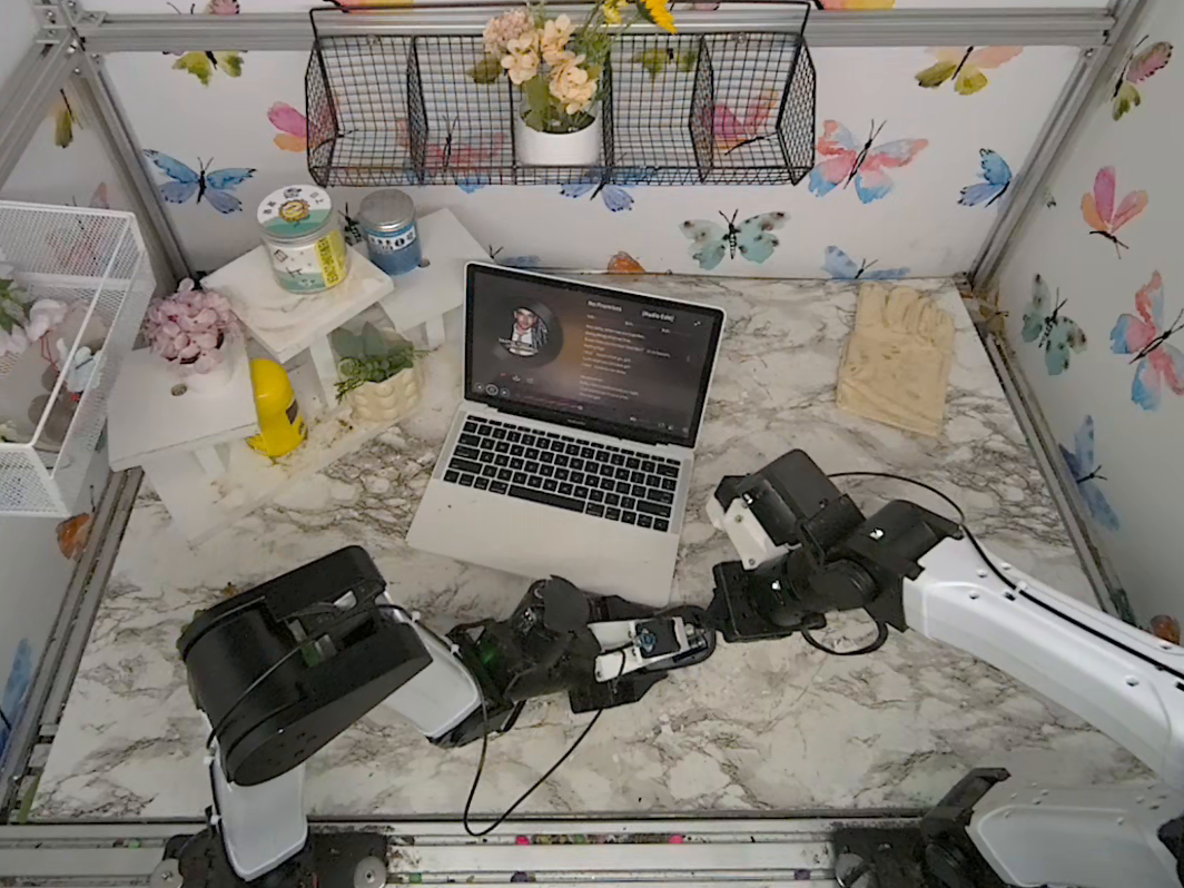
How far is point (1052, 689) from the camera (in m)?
0.505
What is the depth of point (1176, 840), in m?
0.444
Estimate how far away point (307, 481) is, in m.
1.022
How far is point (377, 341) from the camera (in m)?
1.032
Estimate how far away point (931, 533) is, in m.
0.590
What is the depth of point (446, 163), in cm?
112.6
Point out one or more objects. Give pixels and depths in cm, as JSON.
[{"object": "green lidded jar", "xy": [308, 248], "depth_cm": 85.5}, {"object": "white wire cage box", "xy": [3, 366], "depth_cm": 76.0}, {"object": "white pot with flowers", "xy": [553, 63], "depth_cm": 82.7}, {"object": "pink flower bouquet pot", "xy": [191, 325], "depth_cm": 82.8}, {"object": "small blue jar", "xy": [392, 225], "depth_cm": 97.1}, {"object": "aluminium front rail", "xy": [518, 877], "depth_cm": 76.1}]
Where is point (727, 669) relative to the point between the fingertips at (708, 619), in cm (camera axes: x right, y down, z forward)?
3.0, 6.9, 5.2
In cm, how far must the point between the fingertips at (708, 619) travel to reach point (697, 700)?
9.8
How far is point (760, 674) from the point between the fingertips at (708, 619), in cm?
11.0
